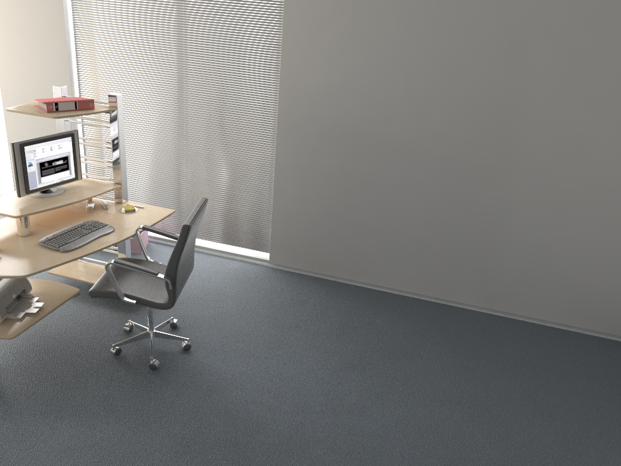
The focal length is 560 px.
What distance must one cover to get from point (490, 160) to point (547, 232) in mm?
723

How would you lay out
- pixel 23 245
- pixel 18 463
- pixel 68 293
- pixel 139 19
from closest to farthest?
pixel 18 463 → pixel 23 245 → pixel 68 293 → pixel 139 19

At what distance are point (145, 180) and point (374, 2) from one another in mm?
2655

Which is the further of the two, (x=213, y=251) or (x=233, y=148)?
(x=213, y=251)

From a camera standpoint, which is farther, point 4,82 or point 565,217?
point 4,82

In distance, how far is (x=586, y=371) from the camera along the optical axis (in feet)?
13.2

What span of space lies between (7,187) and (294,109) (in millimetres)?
3335

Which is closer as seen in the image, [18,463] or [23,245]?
[18,463]

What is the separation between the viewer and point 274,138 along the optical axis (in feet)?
15.6

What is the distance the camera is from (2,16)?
4.98 meters

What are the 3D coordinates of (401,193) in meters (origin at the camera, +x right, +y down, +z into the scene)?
(0.75, -0.32, 4.53)

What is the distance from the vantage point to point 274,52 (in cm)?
448

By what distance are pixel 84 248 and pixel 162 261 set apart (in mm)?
1497

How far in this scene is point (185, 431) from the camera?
318 centimetres

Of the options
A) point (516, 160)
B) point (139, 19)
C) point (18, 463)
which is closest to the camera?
point (18, 463)

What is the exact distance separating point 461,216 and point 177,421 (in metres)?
2.64

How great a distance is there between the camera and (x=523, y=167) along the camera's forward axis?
13.8 feet

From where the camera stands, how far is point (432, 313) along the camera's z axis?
181 inches

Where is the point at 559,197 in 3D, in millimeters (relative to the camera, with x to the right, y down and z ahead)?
(1873, -269, 4198)

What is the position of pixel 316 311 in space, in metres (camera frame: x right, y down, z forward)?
(0.05, 0.63, 4.48)

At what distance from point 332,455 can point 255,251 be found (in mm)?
2493

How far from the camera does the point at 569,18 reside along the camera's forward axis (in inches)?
148

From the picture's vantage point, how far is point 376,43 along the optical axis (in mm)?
4164
